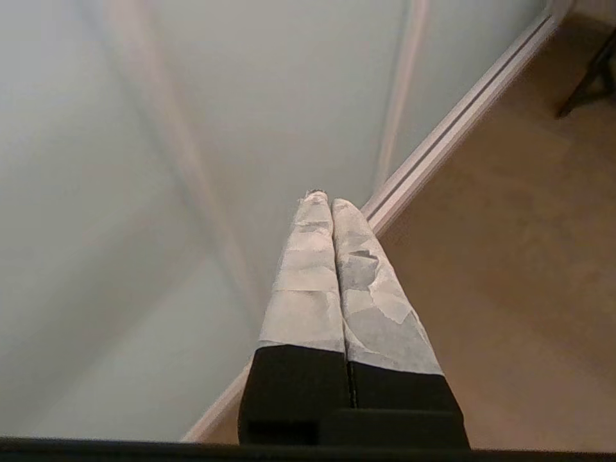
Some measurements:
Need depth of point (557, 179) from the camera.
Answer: 108.4 cm
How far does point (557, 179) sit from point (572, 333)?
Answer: 41.5 cm
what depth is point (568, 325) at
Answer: 88.8 cm
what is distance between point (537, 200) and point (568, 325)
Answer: 32.0 cm
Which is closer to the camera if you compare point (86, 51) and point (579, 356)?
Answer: point (86, 51)
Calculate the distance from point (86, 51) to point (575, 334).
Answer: 99.2 cm
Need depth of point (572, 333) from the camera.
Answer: 87.8 cm
